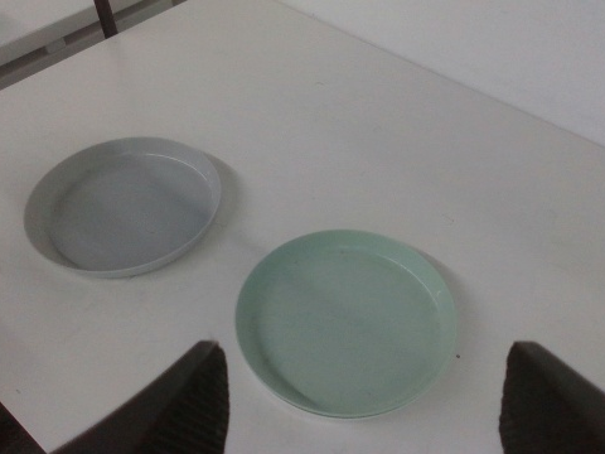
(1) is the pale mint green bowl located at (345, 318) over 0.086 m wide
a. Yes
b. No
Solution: a
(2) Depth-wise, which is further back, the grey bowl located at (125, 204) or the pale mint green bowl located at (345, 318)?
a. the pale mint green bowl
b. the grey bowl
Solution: b
